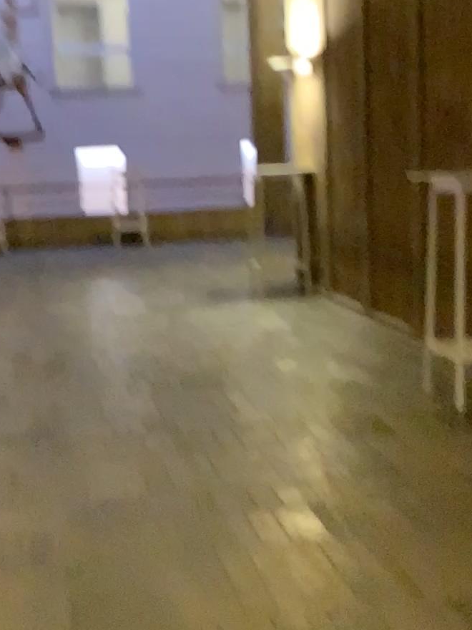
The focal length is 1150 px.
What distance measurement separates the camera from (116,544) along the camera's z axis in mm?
4080

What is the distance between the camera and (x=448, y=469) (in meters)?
4.85

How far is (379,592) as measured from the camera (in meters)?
3.56

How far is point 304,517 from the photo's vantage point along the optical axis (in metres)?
4.30
